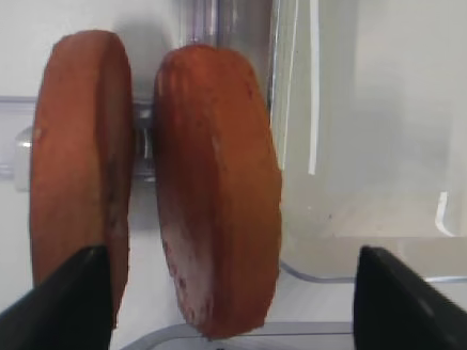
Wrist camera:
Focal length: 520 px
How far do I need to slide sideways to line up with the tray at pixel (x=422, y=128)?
right: 85 mm
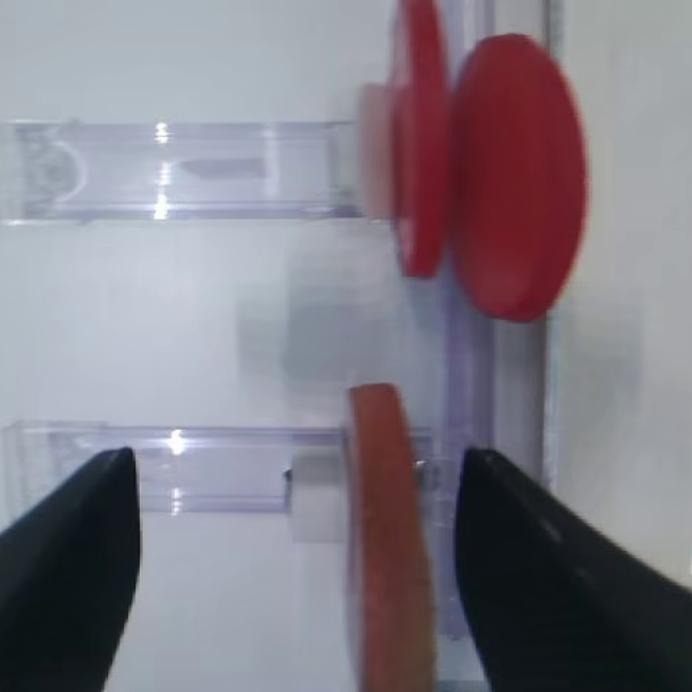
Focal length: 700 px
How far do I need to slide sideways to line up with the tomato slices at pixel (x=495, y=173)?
right: 54 mm
